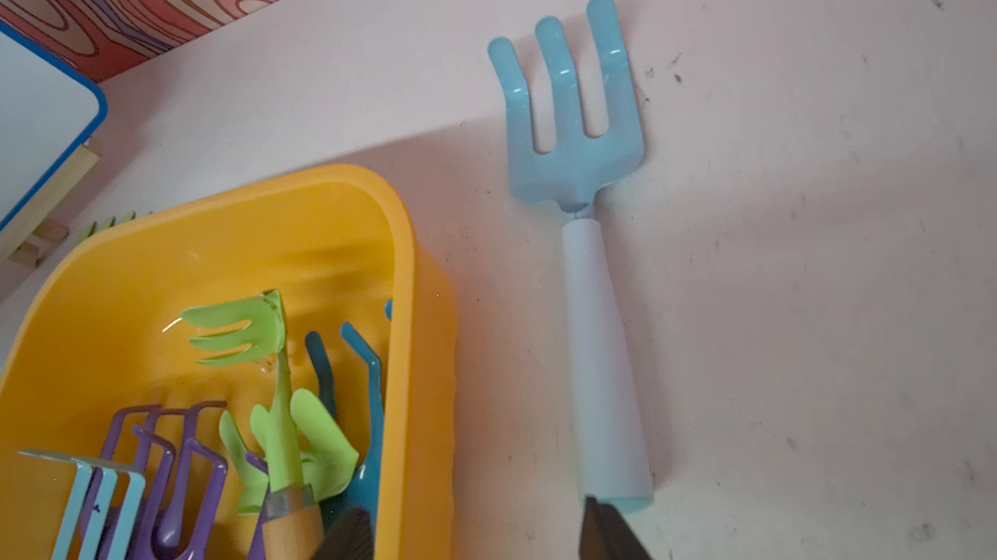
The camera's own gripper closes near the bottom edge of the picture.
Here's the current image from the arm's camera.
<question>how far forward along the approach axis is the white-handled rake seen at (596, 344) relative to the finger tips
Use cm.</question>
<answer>About 9.1 cm</answer>
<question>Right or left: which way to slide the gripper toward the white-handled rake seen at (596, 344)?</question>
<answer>Right</answer>
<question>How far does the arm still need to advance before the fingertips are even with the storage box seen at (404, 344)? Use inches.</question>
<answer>About 2.9 in</answer>
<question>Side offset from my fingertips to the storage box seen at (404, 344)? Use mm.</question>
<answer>29 mm left</answer>
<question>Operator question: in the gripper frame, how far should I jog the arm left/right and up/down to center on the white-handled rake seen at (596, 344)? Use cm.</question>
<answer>4.0 cm right, then 2.5 cm down</answer>
